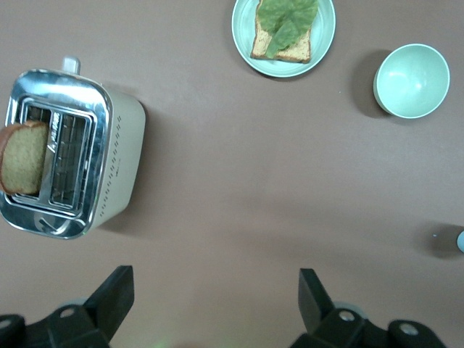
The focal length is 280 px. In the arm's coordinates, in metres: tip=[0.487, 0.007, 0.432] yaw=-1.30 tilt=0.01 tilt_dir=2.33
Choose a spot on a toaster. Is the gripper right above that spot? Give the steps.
Toaster: pixel (96, 122)
Going straight down, the gripper lands at: (231, 187)
Error right in the image ≈ -0.194 m
Error up in the image ≈ 0.124 m
Image right, in the arm's axes = (cos(yaw), sin(yaw)) = (cos(-1.30), sin(-1.30)) = (0.267, -0.964)
Image up, in the arm's axes = (-sin(yaw), cos(yaw)) = (0.964, 0.267)
Move = error right * image right + error up * image up = -0.194 * (0.267, -0.964) + 0.124 * (0.964, 0.267) = (0.068, 0.220) m
New position = tip + move = (0.487, 0.007) + (0.068, 0.220) = (0.555, 0.227) m
Distance to move = sqrt(0.068^2 + 0.220^2) = 0.230 m
Lined up (within 0.02 m)? 0.230 >= 0.02, so no
